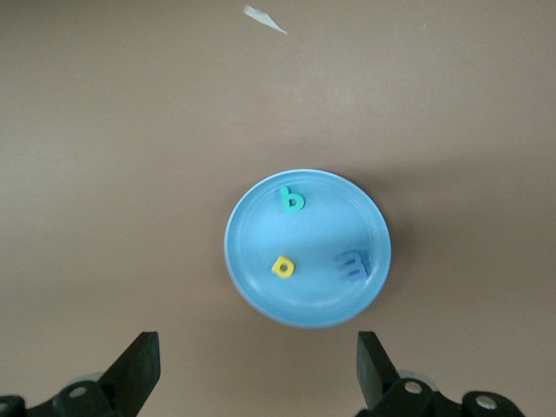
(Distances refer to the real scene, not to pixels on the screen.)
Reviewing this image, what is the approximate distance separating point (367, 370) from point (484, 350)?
1.227 feet

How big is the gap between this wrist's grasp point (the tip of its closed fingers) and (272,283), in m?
0.268

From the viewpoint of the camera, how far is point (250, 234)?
41.8 centimetres

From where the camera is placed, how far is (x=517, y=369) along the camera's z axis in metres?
0.413

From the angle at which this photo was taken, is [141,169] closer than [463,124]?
No

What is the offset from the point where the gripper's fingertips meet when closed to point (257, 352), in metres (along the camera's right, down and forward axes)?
(-0.022, 0.133, 0.304)

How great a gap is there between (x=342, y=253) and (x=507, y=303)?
0.204m

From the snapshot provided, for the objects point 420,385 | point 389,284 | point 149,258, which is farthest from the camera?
point 149,258

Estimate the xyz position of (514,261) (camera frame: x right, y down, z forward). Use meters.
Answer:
(0.270, 0.056, 0.384)

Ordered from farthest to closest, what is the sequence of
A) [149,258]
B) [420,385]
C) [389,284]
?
[149,258] → [389,284] → [420,385]

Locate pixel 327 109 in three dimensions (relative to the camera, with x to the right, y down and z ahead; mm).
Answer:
(53, -116, 381)

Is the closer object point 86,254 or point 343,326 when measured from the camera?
point 343,326

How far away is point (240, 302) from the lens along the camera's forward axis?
456 mm

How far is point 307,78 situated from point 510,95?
213 millimetres

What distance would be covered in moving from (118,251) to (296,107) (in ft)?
1.026

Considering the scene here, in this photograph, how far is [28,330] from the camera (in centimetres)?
53.0

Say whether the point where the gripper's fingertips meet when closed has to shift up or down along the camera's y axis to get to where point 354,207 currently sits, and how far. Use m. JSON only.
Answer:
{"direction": "up", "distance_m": 0.068}

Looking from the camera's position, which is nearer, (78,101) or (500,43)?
(500,43)

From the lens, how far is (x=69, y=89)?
42.6 centimetres

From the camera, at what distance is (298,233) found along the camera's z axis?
0.412 meters

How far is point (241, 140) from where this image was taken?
405 mm

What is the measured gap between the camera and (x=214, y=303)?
46.3 cm

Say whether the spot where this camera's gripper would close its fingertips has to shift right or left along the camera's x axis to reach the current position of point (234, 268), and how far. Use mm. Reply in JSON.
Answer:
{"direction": "left", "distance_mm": 47}

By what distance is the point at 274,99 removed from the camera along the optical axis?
0.388 metres

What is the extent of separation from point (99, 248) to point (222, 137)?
0.795 feet

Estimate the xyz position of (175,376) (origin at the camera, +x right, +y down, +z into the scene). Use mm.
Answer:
(-157, 247, 502)

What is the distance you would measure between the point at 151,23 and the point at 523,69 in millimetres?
410
